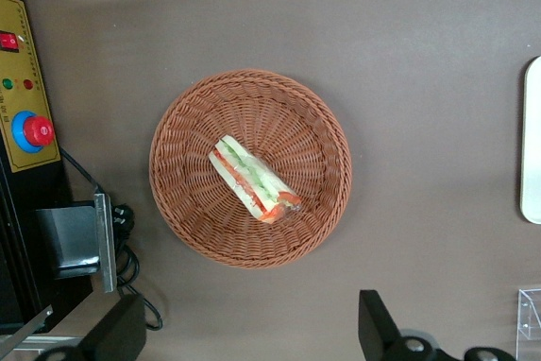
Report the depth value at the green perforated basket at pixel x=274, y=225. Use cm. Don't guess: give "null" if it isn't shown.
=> null
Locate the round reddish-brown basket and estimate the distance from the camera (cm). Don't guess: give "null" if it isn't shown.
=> x=189, y=214, 57.1 cm
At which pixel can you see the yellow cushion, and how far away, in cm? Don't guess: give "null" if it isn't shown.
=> null
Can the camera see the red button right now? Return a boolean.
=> true
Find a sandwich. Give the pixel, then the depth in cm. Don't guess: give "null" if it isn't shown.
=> x=256, y=180, 48.9 cm
